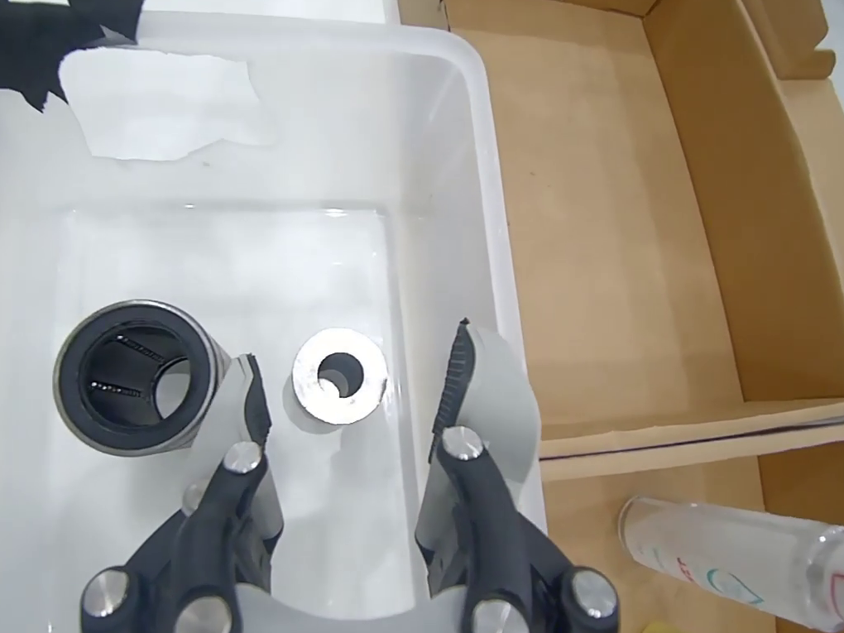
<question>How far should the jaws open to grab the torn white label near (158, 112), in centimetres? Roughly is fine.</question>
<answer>around 7 centimetres</answer>
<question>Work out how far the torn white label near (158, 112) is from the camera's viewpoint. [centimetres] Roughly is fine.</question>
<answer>around 15 centimetres</answer>
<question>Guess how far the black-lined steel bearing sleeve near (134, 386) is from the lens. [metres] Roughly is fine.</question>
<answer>around 0.16 metres</answer>
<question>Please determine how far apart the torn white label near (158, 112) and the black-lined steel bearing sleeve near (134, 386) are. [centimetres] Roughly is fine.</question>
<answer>around 11 centimetres</answer>
